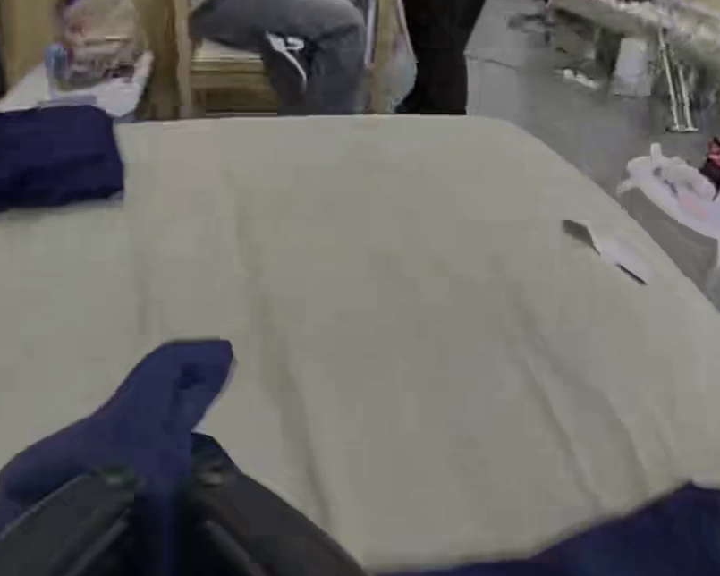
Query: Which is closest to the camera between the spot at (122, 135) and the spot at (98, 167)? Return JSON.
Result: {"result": "spot at (98, 167)"}
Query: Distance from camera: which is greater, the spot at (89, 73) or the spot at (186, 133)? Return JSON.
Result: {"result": "spot at (89, 73)"}
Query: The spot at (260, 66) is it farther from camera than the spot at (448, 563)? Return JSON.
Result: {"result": true}
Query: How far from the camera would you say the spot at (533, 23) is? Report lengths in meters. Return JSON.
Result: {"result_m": 4.230}
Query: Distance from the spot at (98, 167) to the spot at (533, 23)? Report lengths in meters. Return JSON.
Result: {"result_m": 4.715}
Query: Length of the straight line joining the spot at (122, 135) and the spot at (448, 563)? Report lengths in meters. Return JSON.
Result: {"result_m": 0.732}
